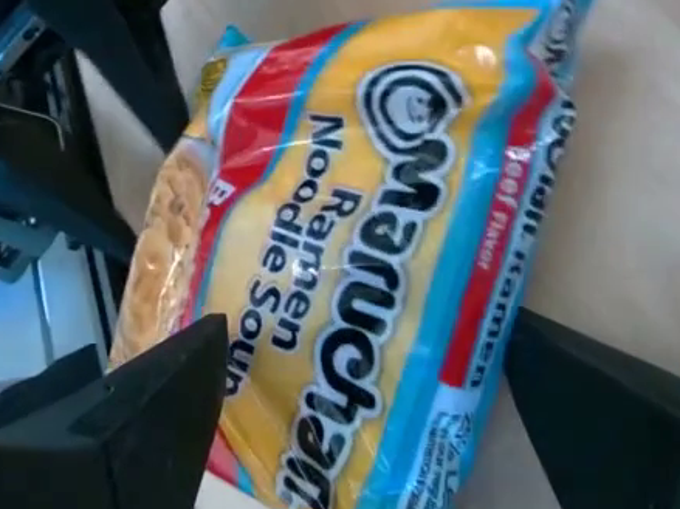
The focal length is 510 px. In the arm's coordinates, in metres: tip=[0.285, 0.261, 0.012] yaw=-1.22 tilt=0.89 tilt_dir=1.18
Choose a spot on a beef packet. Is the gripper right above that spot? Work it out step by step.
Beef packet: pixel (355, 266)
Where the gripper would land: (374, 337)
Offset right in the image ~ 0.010 m (as if seen from straight overhead; perspective puts the point's pixel left of the landing spot)
Offset up in the image ~ 0.012 m
Image right, in the arm's axes = (cos(yaw), sin(yaw)) = (cos(-1.22), sin(-1.22)) = (0.344, -0.939)
Image up, in the arm's axes = (-sin(yaw), cos(yaw)) = (0.939, 0.344)
Move = offset right * image right + offset up * image up = 0.010 * (0.344, -0.939) + 0.012 * (0.939, 0.344) = (0.015, -0.005) m
Target = tip + move = (0.285, 0.261) + (0.015, -0.005) = (0.300, 0.256) m
Distance to move = sqrt(0.015**2 + (-0.005)**2) = 0.016 m
Lined up (within 0.02 m)? 0.016 < 0.02, so yes
